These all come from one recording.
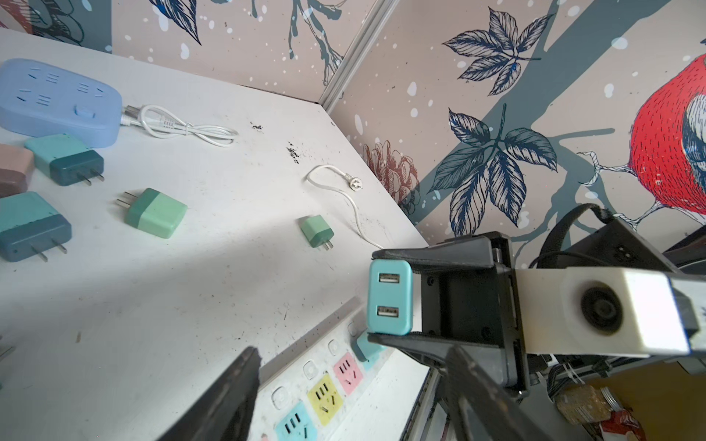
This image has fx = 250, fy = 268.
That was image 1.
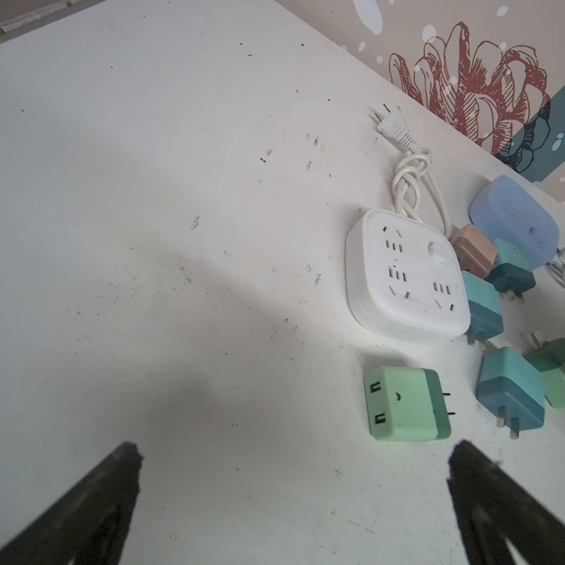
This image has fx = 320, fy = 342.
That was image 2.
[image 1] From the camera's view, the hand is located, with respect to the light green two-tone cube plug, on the right.
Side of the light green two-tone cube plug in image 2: right.
